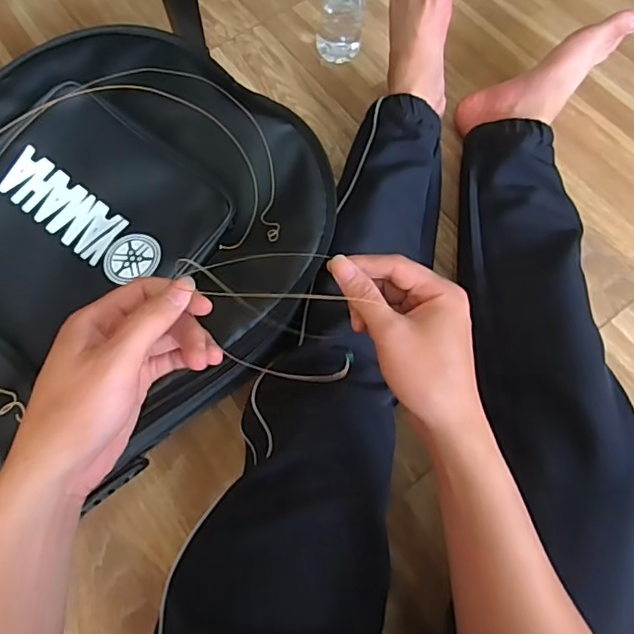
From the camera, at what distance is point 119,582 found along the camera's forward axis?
528 mm

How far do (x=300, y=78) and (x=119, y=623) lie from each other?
65.4 centimetres

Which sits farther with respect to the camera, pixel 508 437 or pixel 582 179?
pixel 582 179

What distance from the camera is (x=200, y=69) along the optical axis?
1.772 ft

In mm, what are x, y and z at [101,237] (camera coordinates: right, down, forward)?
(-208, -78, 495)

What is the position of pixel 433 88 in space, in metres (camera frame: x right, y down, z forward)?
(0.136, -0.272, 0.610)

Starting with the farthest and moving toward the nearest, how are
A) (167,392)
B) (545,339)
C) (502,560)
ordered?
(545,339)
(167,392)
(502,560)

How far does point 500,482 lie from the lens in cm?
35.4

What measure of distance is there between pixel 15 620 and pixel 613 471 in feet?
1.332

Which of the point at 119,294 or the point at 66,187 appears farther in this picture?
the point at 66,187

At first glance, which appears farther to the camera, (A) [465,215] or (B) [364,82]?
(B) [364,82]

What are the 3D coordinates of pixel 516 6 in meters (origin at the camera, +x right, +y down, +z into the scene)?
(0.297, -0.467, 0.763)

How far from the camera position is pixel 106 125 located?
20.17 inches

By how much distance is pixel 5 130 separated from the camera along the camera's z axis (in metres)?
0.499

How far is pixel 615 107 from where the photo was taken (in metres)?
0.709

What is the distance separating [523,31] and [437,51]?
0.245 m

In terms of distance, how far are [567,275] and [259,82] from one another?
0.459 meters

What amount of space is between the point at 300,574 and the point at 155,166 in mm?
374

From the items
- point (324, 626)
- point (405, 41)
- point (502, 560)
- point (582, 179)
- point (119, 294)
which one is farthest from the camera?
point (582, 179)

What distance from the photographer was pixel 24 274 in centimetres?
48.1

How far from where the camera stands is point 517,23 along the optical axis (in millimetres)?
747

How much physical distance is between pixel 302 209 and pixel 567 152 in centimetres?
39.6

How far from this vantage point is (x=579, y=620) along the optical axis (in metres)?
0.362
